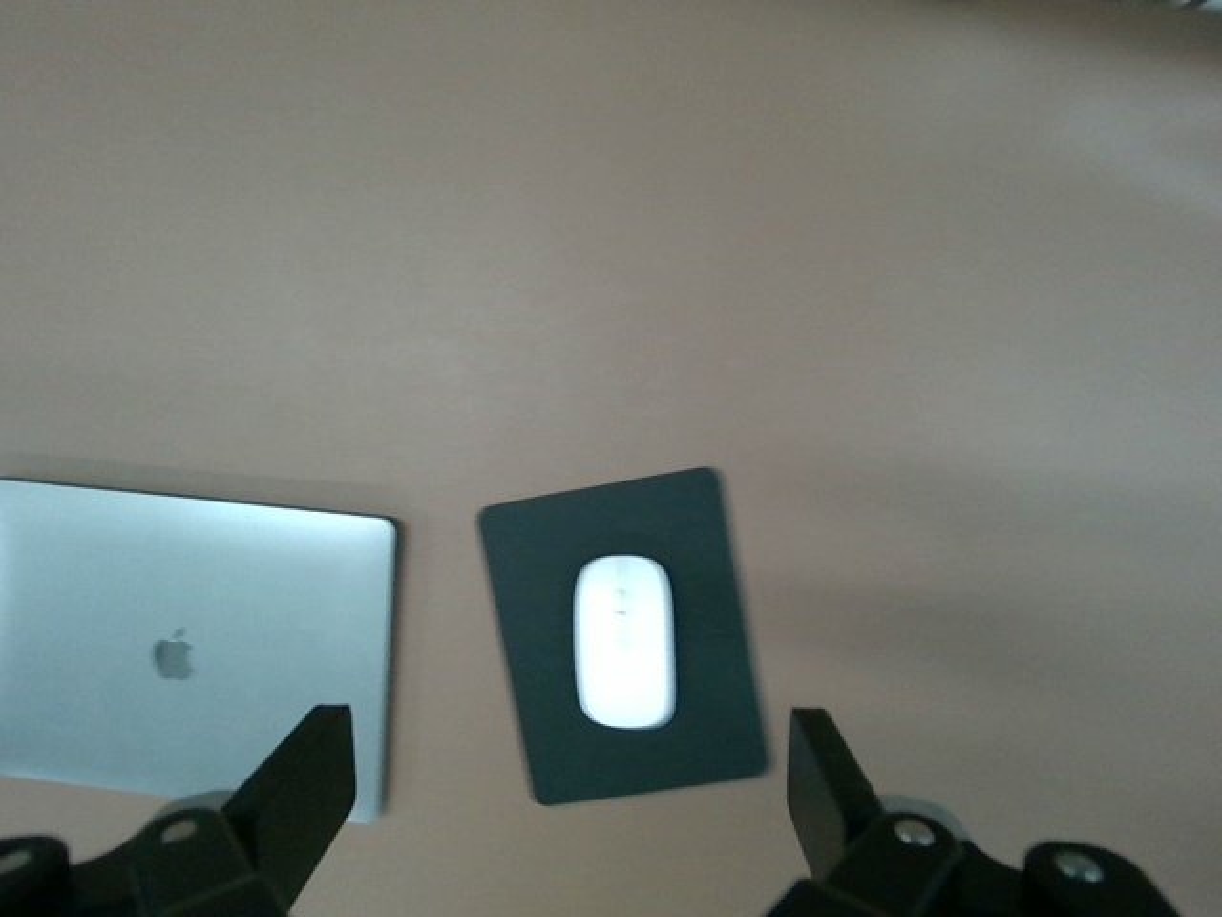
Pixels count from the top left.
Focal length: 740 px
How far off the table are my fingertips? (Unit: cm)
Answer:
32.3 cm
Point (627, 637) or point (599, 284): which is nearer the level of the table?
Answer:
point (599, 284)
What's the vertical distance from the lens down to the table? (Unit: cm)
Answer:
48.1 cm
